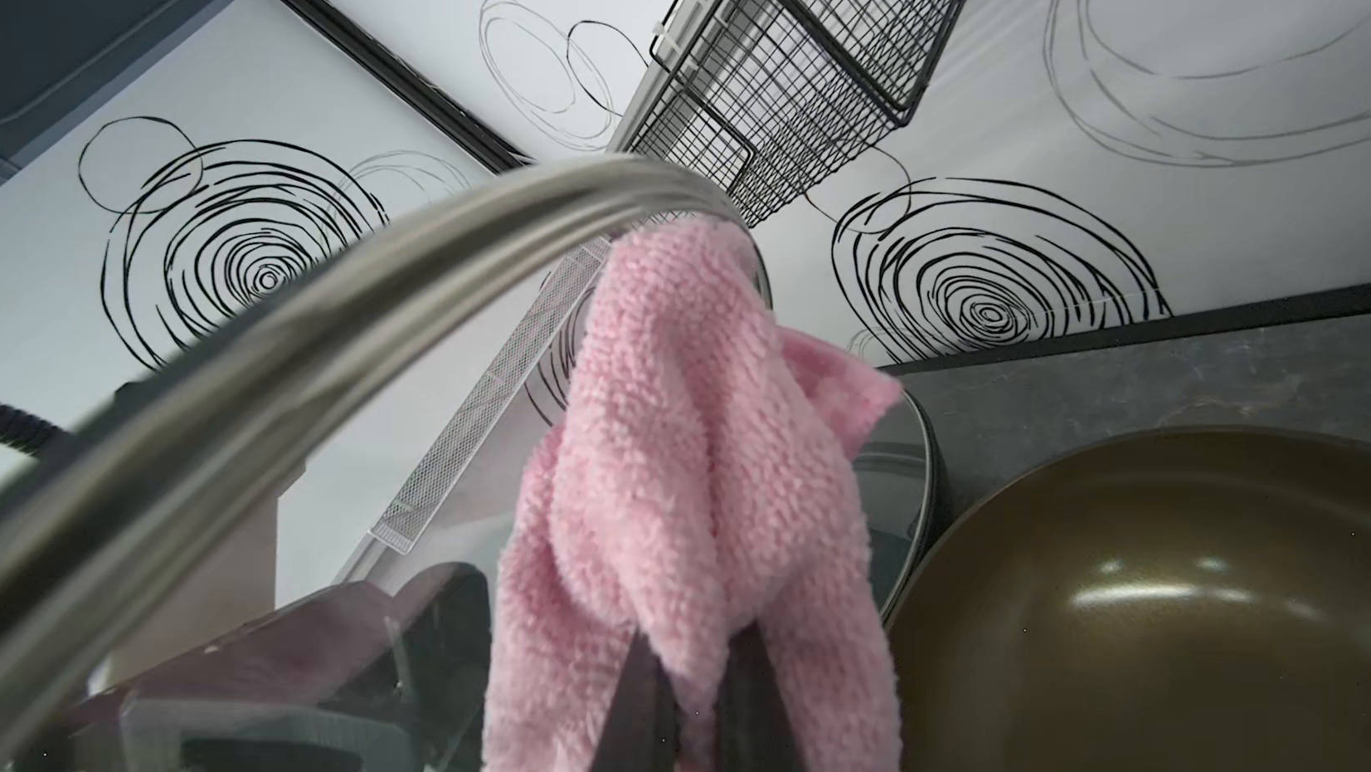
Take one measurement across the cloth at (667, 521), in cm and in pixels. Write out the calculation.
Physical size ≈ 6.0 cm
Edges: (516, 521), (865, 522)
Size in pixels = √((865 − 516)² + (522 − 521)²) = 349 px
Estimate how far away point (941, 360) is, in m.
0.650
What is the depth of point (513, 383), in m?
0.765
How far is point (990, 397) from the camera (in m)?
0.529
